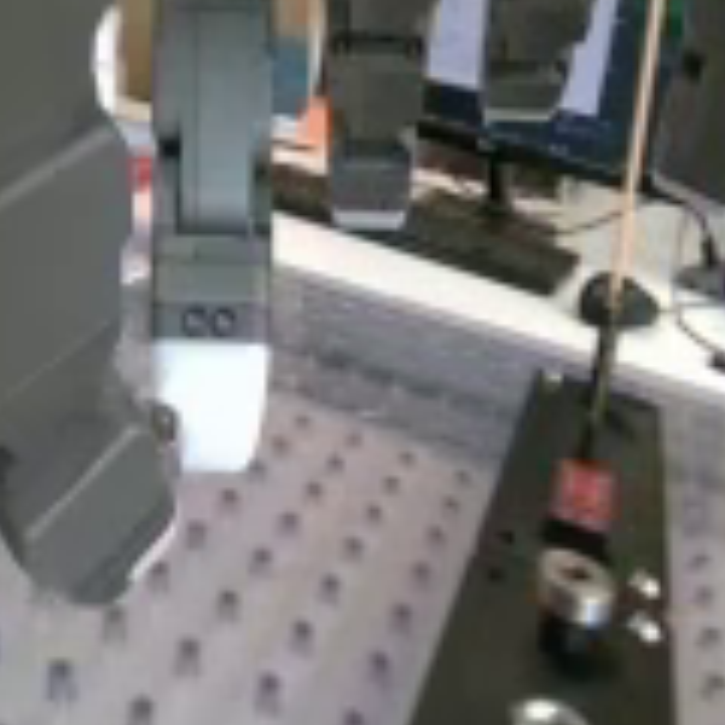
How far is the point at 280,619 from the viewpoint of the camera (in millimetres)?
252

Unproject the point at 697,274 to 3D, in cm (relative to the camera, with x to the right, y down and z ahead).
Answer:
(45.5, -8.9, 113.3)

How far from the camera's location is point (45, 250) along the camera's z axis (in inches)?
2.97

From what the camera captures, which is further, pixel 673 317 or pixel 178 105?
pixel 673 317

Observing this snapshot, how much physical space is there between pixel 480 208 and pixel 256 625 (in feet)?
3.367

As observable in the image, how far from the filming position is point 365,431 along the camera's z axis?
37.4 cm

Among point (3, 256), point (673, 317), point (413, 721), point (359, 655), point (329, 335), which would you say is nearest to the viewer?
point (3, 256)

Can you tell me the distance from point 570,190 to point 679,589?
122.6 cm

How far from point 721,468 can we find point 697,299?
693 mm

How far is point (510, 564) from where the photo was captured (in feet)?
0.939

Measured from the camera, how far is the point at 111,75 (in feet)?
4.976

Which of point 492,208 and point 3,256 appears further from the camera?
point 492,208

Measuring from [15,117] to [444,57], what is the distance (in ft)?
3.827

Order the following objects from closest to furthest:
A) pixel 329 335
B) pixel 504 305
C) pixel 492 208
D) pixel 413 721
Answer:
pixel 413 721 → pixel 329 335 → pixel 504 305 → pixel 492 208

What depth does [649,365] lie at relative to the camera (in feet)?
2.610

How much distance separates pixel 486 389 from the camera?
0.446 metres

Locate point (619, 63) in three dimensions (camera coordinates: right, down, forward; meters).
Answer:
(0.332, -0.292, 1.088)

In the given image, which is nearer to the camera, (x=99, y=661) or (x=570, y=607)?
(x=99, y=661)

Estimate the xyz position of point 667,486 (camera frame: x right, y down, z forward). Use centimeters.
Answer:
(14.2, 4.4, 38.6)

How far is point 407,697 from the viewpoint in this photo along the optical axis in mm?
233

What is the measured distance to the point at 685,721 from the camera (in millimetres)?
245

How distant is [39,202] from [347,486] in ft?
0.862

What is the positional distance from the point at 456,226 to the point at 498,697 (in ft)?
2.894
